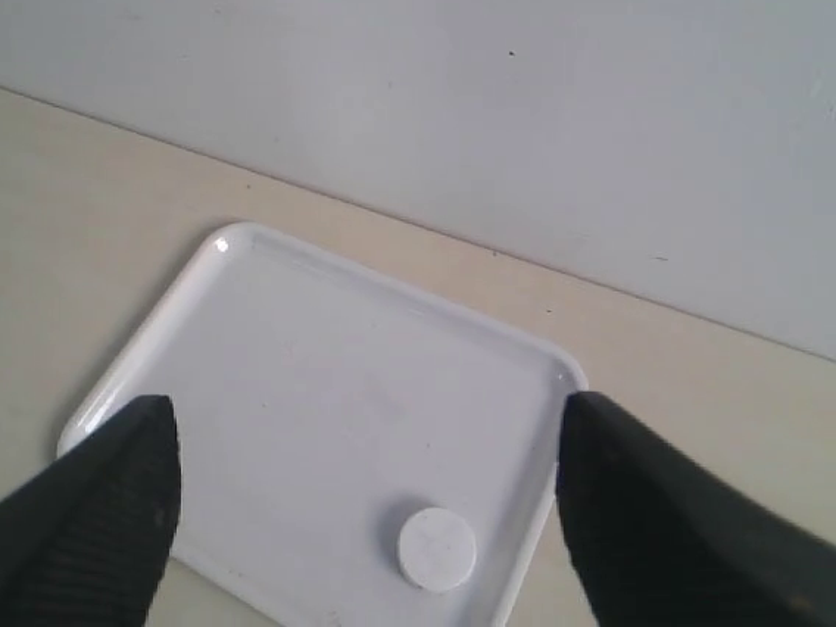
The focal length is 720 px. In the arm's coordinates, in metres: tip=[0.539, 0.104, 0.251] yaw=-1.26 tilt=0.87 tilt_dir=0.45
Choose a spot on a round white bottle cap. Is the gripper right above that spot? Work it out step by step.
Round white bottle cap: pixel (434, 542)
Where the gripper would land: (437, 586)
Gap right in the picture ≈ -0.001 m
Gap up in the picture ≈ 0.021 m
Picture right, in the arm's axes = (cos(yaw), sin(yaw)) = (cos(-1.26), sin(-1.26)) = (0.306, -0.952)
Picture up, in the arm's axes = (-sin(yaw), cos(yaw)) = (0.952, 0.306)
Move = gap right × picture right + gap up × picture up = -0.001 × (0.306, -0.952) + 0.021 × (0.952, 0.306) = (0.020, 0.007) m
Target = tip + move = (0.539, 0.104) + (0.020, 0.007) = (0.559, 0.111) m
Length of the move = √(0.020² + 0.007²) = 0.021 m
Lined up (within 0.02 m)? 0.021 ≥ 0.02, so no
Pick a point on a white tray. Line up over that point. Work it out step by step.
White tray: pixel (346, 399)
Where the gripper would land: (437, 586)
Gap right in the picture ≈ -0.049 m
Gap up in the picture ≈ 0.099 m
Picture right, in the arm's axes = (cos(yaw), sin(yaw)) = (cos(-1.26), sin(-1.26)) = (0.306, -0.952)
Picture up, in the arm's axes = (-sin(yaw), cos(yaw)) = (0.952, 0.306)
Move = gap right × picture right + gap up × picture up = -0.049 × (0.306, -0.952) + 0.099 × (0.952, 0.306) = (0.079, 0.077) m
Target = tip + move = (0.539, 0.104) + (0.079, 0.077) = (0.618, 0.181) m
Length of the move = √(0.079² + 0.077²) = 0.110 m
Lined up already (within 0.02 m)? 0.110 ≥ 0.02, so no
